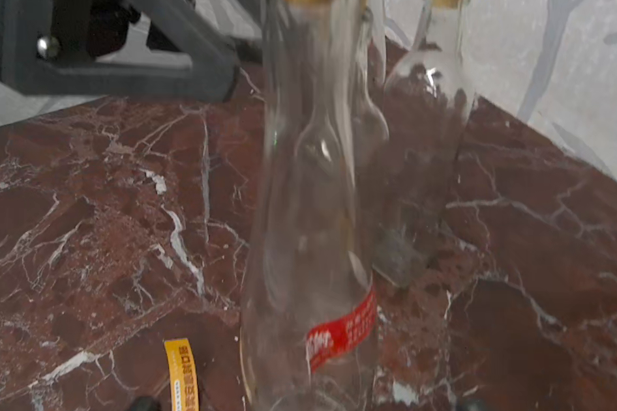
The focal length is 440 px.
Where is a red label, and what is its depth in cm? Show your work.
Pixel: (341, 325)
Edges: (307, 355), (375, 309)
Apparent span = sqrt((375 - 307)**2 + (355 - 309)**2) = 82 px
True span ~ 3.5 cm
Depth = focal length * true span / apparent span = 440 * 3.5 / 82 = 18.8 cm
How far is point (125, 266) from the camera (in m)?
0.43
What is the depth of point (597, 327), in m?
0.38
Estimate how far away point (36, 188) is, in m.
0.51
